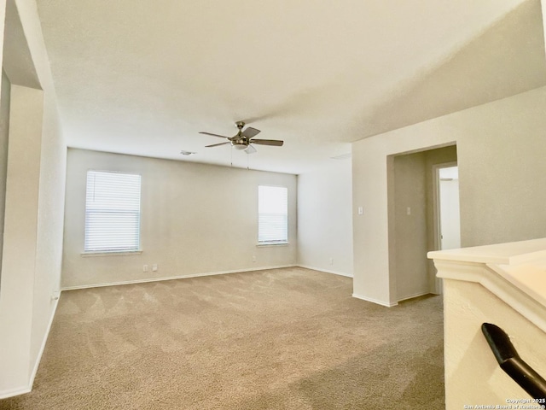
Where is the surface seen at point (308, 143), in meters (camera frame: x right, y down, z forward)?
(0.58, -1.01, 4.58)

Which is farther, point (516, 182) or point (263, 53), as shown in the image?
point (516, 182)

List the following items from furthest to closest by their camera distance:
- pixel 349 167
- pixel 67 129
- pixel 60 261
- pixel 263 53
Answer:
pixel 349 167 → pixel 60 261 → pixel 67 129 → pixel 263 53

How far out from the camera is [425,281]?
4.54 meters

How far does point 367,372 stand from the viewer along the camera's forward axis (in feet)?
7.09

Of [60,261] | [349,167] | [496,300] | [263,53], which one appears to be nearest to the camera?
[496,300]

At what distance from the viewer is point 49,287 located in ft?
9.86

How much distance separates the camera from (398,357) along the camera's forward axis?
2406mm

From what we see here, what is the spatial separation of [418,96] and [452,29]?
1.04m

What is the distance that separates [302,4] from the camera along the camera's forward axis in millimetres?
1643

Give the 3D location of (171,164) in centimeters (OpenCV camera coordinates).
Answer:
(-212, -84, 582)

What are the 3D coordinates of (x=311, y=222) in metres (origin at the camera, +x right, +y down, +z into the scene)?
(0.98, 0.44, 7.05)

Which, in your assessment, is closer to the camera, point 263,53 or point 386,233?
point 263,53

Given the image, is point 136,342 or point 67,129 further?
point 67,129

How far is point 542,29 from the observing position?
179 centimetres

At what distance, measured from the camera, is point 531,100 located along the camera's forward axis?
265 cm

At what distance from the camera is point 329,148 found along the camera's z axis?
16.0 ft

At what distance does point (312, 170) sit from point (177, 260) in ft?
12.4

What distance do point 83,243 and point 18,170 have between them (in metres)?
3.44

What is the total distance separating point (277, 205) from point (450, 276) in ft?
21.4

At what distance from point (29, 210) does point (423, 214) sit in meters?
4.90

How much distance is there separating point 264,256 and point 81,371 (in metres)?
4.90

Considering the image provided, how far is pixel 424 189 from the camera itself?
15.1ft
